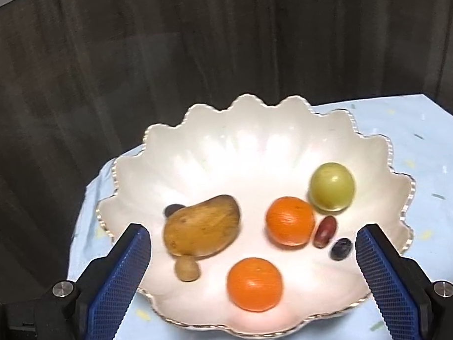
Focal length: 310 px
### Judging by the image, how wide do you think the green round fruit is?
approx. 46mm

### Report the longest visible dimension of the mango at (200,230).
approx. 72mm

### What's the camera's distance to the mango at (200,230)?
approx. 250mm

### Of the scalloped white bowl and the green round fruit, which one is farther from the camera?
the scalloped white bowl

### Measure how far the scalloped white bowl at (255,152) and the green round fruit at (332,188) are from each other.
approx. 119mm

